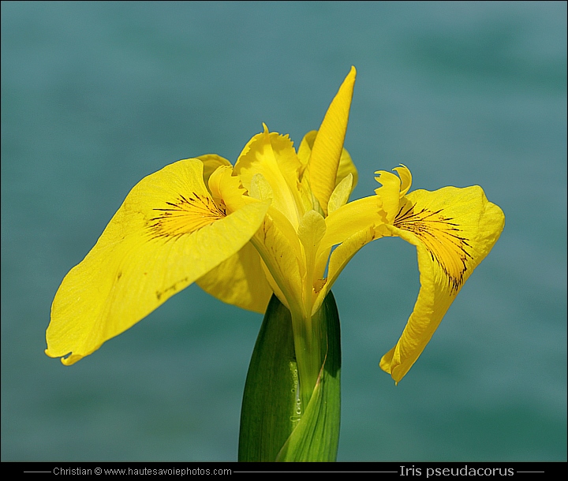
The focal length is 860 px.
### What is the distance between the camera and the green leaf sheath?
17.5 cm

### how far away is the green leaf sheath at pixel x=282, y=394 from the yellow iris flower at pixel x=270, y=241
3.2 cm

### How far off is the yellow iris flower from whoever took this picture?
16.8 cm

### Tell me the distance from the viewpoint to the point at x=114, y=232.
17.2 cm

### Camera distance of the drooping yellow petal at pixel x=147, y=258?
15.6 cm

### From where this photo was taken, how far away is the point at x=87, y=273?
16.9 cm

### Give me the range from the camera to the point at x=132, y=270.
15.4 cm

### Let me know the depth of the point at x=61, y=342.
16.0 cm

